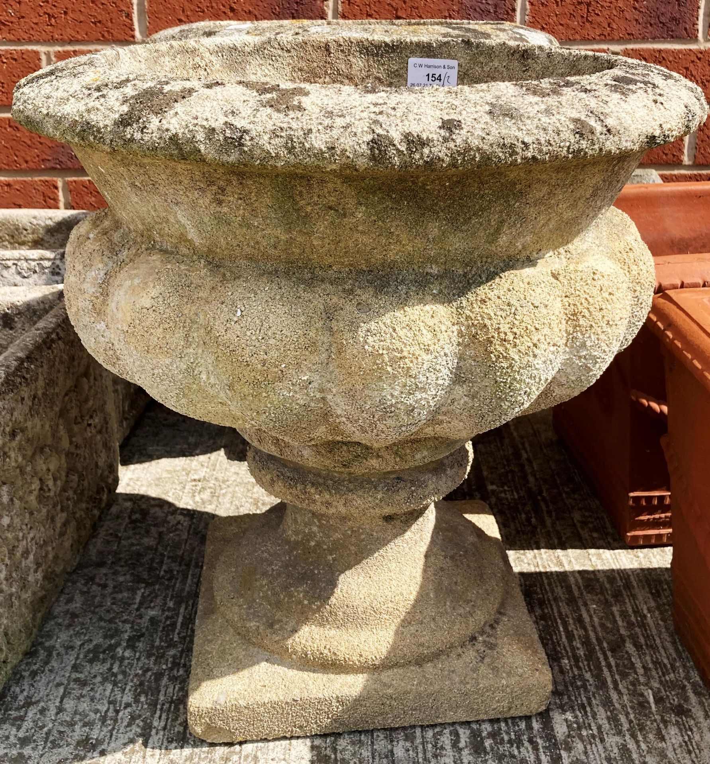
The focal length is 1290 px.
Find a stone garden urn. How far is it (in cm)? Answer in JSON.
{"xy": [360, 326], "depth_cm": 84.0}
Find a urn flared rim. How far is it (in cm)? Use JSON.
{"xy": [360, 102], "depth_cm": 79.7}
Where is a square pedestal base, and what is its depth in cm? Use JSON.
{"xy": [365, 697], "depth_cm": 102.8}
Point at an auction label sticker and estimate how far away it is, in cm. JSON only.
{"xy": [431, 73], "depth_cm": 115.3}
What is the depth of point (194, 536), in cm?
127.0
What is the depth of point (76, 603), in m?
1.17
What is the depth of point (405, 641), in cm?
104.9
